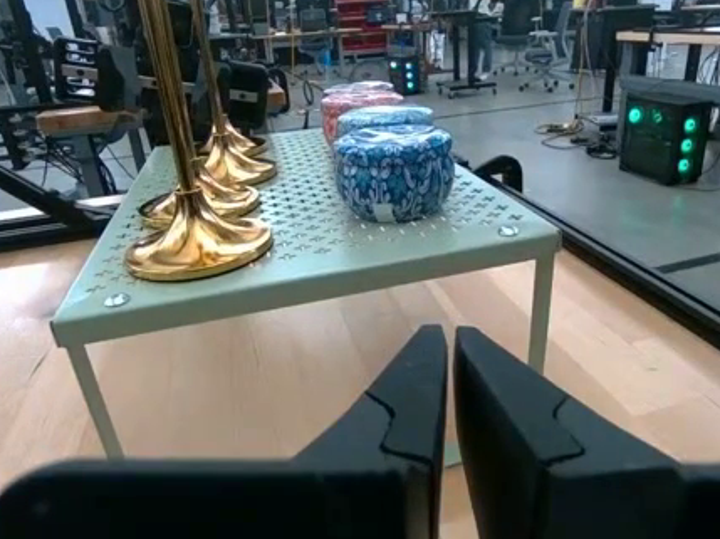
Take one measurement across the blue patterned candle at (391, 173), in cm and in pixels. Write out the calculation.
Real size ≈ 5.8 cm
Endpoints: (336, 176), (453, 170)
Size in the image = √((453 − 336)² + (176 − 170)²) = 117 px
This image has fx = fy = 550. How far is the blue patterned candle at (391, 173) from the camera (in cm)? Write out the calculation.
Distance from the camera = focal length × real size / size in the image = 550 × 5.8 / 117 = 27.3 cm
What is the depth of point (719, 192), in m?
3.102
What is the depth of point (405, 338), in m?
0.425
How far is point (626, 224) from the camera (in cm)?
276.7
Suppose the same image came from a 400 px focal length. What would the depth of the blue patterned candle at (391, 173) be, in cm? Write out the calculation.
Distance from the camera = focal length × real size / size in the image = 400 × 5.8 / 117 = 19.8 cm
